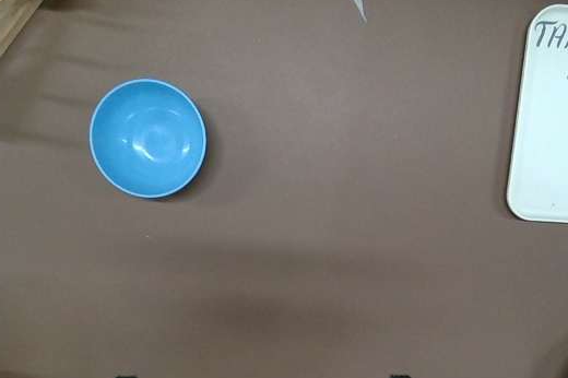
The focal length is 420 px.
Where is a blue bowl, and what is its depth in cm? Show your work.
Position in the image: (146, 127)
Opposite edges: (148, 79), (148, 197)
Size in pixels = 197 - 79 = 118 px
Real size: about 13.5 cm
Depth = focal length * real size / size in pixels = 420 * 13.5 / 118 = 48.1 cm
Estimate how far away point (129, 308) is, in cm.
56.5
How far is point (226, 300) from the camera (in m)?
0.56
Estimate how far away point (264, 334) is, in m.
0.57
